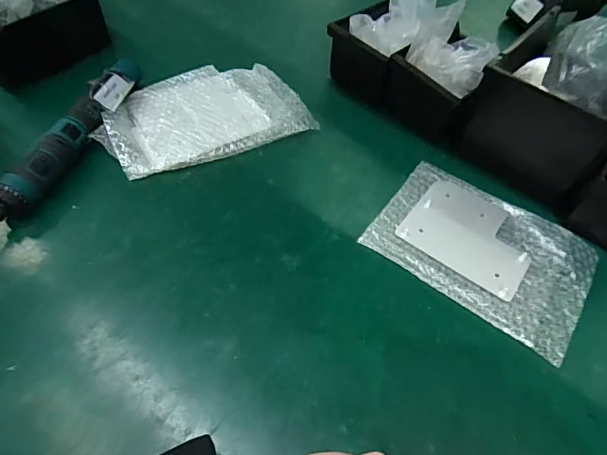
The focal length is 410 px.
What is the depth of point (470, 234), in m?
0.451
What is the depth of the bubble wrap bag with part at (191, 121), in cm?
53.6
